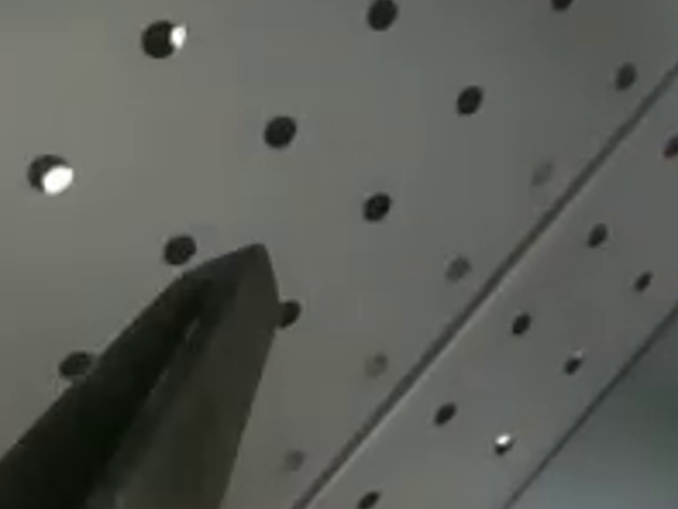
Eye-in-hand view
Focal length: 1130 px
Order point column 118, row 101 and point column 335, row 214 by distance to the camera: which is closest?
point column 118, row 101

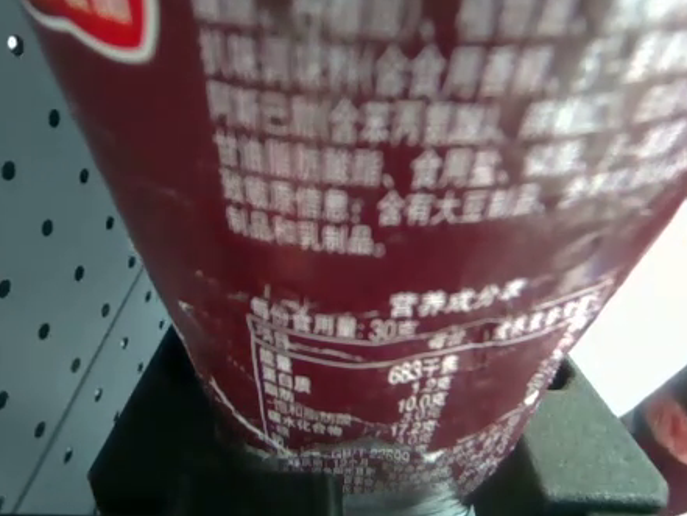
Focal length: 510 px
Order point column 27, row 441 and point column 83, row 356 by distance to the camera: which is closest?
point column 27, row 441

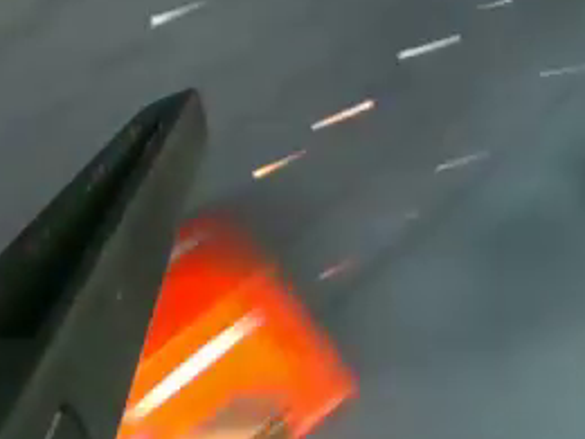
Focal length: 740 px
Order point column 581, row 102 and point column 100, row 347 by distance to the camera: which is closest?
point column 100, row 347

